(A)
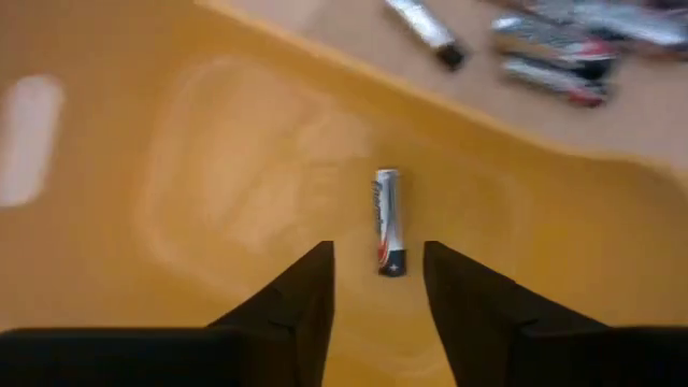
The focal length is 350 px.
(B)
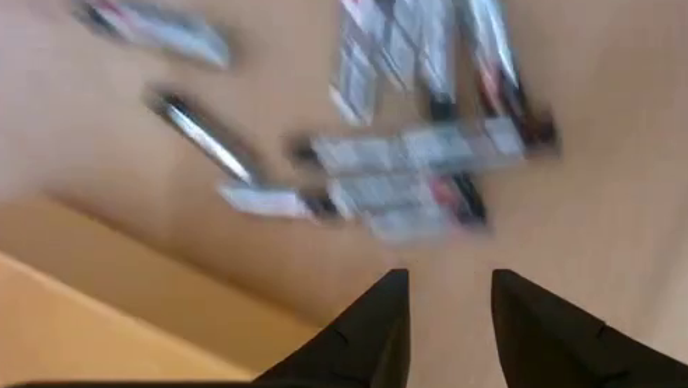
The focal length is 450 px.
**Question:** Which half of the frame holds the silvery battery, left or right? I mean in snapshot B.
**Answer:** left

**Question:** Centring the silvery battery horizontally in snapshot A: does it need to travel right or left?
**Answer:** left

